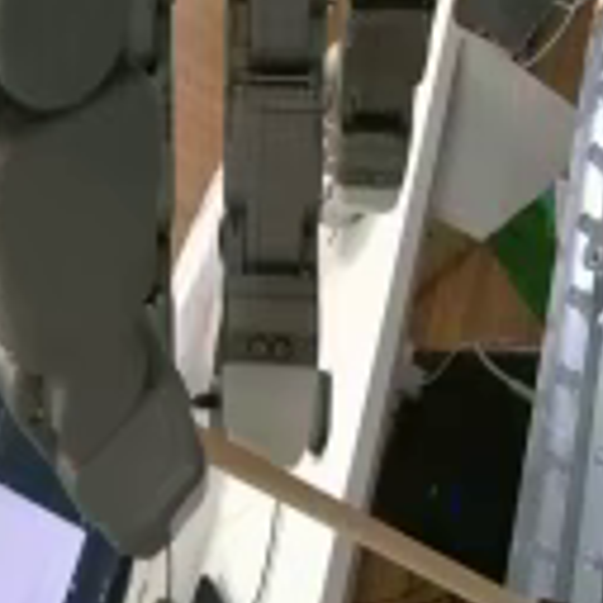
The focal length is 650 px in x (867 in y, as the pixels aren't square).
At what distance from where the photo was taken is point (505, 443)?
0.79 meters

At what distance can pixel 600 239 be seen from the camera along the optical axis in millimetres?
270

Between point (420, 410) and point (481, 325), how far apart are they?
2.808 ft

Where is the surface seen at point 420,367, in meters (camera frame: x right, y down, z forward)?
(0.181, 0.076, 1.039)

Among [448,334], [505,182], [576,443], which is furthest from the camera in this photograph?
[448,334]

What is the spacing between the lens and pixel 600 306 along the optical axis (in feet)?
0.85

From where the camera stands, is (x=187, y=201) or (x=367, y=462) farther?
(x=187, y=201)

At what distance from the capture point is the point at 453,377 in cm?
94.0

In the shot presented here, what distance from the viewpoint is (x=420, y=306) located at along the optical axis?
2098mm

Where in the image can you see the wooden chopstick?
(377,534)

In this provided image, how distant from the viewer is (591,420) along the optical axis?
0.25 m

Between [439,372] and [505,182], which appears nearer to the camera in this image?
[505,182]

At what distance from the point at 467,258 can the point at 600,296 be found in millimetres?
1717

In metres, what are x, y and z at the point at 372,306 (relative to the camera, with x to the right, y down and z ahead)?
(0.063, 0.002, 0.603)

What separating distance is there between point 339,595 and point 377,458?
0.09 m

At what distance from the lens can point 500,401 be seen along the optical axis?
0.82 metres

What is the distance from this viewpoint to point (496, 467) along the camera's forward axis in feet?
2.60

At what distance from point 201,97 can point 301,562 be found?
2275 mm
